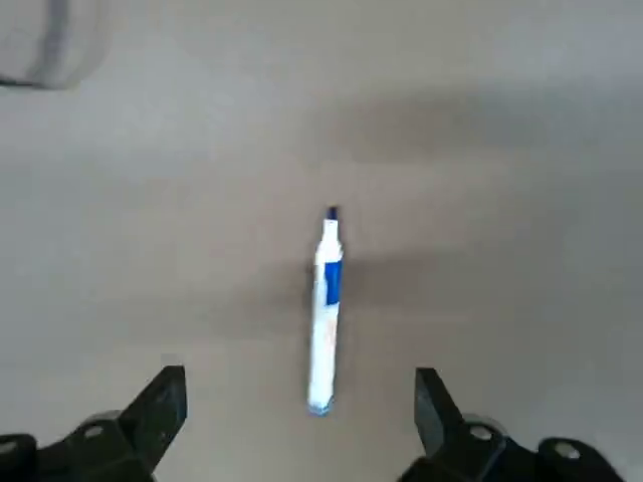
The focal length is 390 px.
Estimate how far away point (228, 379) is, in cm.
27.0
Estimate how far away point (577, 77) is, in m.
0.203
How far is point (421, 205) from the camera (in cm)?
22.8
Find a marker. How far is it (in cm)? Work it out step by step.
Position in the image: (325, 311)
Edge pixels: (311, 309), (338, 311)
Apparent size = sqrt((338 - 311)^2 + (311 - 309)^2) = 27 px
Real size: about 1.7 cm
Depth = focal length * real size / apparent size = 390 * 1.7 / 27 = 24.6 cm
